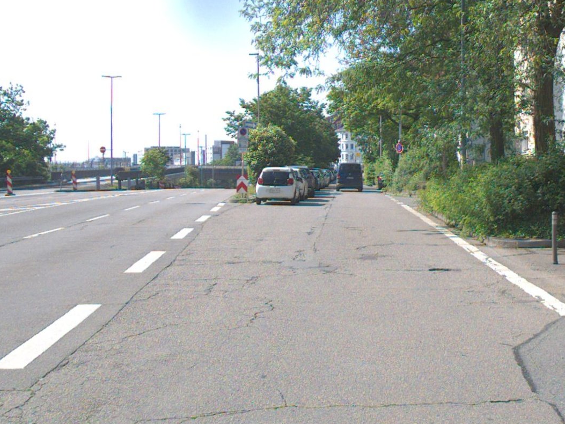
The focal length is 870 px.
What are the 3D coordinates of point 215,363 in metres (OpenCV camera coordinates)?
(-0.51, 1.11, 6.87)

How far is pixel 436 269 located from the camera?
42.1ft

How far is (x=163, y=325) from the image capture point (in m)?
8.36

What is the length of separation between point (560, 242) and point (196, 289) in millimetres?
8519

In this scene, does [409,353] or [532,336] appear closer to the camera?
[409,353]

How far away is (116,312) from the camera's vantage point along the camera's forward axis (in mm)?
9120

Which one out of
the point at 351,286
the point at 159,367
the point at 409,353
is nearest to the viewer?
the point at 159,367

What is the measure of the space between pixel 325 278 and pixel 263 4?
12.7 metres

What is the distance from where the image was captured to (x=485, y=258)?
14.2 metres

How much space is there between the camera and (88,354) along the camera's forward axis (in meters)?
7.04

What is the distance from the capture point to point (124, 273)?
12.4 meters

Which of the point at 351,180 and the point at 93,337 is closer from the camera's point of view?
the point at 93,337

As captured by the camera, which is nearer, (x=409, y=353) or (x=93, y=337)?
(x=409, y=353)

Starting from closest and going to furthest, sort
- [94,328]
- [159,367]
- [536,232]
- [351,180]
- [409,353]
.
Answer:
1. [159,367]
2. [409,353]
3. [94,328]
4. [536,232]
5. [351,180]

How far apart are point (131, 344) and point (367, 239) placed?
36.3 feet

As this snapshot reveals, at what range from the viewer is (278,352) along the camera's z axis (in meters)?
7.12

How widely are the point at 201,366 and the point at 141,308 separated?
2.74 meters

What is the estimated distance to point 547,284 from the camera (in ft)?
36.2

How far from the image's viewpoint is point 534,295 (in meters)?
10.2

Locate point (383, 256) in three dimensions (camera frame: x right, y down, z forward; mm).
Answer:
(1719, 725, 14729)

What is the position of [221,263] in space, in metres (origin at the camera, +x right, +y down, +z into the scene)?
(-0.93, 0.76, 13.64)

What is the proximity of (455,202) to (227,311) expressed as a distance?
11317 millimetres

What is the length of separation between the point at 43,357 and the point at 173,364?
1.11 metres
